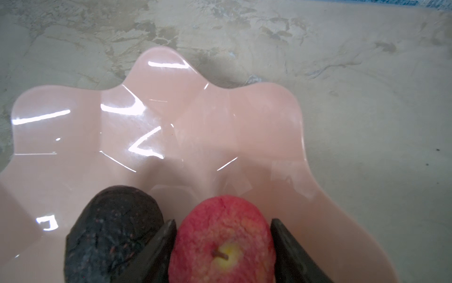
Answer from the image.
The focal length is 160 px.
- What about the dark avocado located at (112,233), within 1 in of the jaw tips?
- No
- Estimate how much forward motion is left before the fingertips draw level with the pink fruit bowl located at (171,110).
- About 7.4 cm
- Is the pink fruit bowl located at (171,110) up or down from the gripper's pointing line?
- Up
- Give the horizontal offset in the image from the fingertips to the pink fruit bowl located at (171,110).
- 4.3 cm to the left
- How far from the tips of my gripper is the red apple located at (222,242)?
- About 2.4 cm
